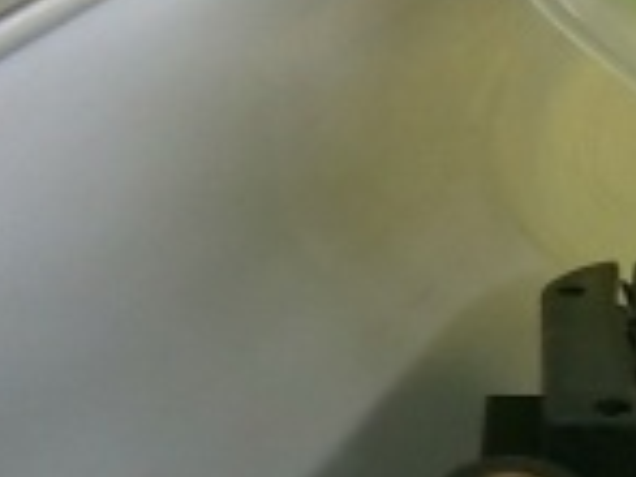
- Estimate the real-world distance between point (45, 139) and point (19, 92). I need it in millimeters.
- approx 8 mm
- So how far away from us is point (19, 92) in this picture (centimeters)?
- Maybe 13.5 cm.
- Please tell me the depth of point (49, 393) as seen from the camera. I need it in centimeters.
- Estimated at 11.3 cm.
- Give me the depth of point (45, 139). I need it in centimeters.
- The camera is 13.1 cm from point (45, 139).
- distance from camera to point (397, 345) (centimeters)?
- Maybe 11.8 cm.
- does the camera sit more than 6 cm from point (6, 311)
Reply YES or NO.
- YES.
